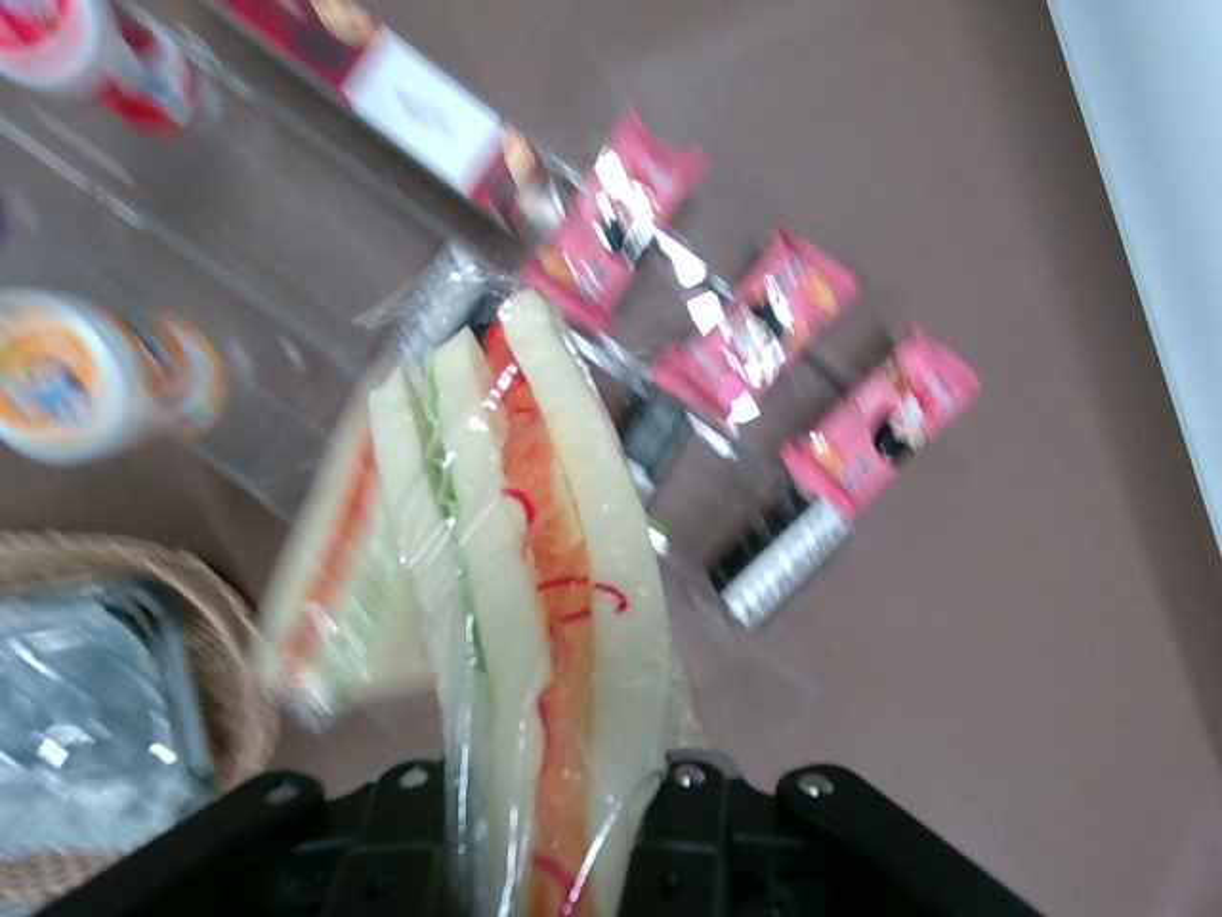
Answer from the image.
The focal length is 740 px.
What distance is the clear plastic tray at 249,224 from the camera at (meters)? 0.478 metres
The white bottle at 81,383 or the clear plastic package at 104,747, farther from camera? The clear plastic package
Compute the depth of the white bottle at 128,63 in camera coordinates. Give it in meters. 0.339 metres
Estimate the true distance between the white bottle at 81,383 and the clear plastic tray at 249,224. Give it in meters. 0.252 metres
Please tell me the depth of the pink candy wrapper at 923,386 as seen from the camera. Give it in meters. 0.439 metres
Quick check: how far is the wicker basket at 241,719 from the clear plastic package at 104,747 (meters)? 0.080 metres
